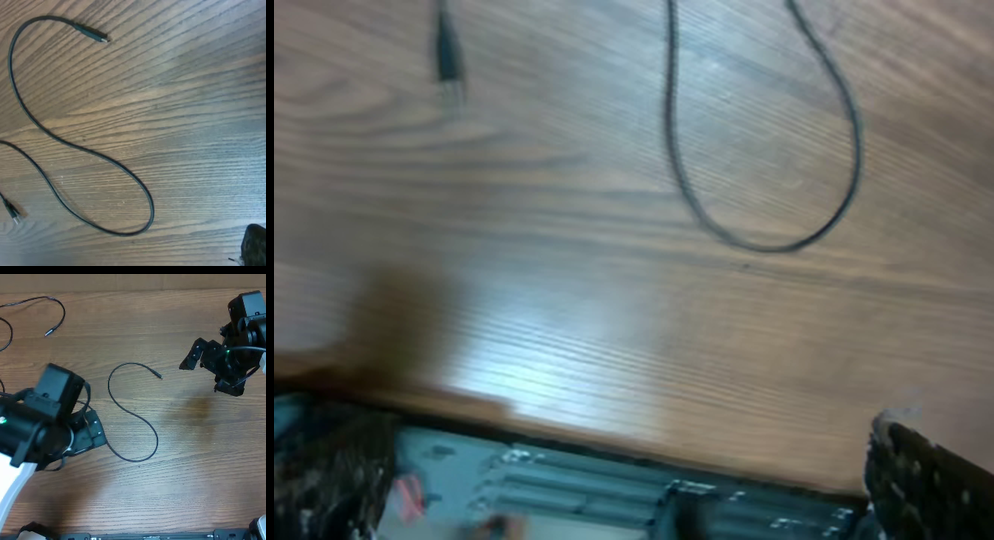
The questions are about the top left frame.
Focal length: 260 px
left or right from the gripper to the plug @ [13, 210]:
left
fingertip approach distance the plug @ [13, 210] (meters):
0.30
